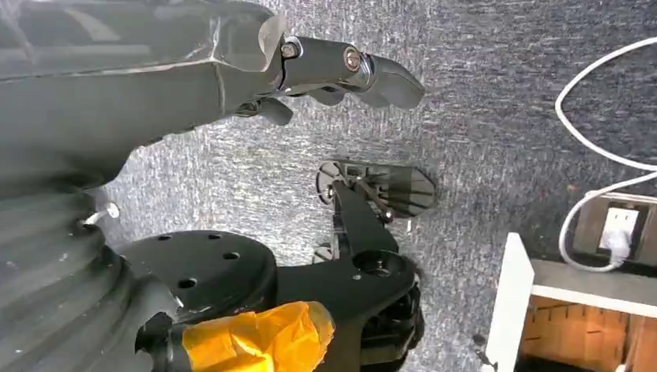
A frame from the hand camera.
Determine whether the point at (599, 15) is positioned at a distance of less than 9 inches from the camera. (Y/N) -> N.
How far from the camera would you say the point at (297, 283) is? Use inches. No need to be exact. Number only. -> 10
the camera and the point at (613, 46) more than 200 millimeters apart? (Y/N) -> Y.
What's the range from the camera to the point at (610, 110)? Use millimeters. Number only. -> 496
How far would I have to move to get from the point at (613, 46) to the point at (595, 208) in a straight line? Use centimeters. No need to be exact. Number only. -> 24
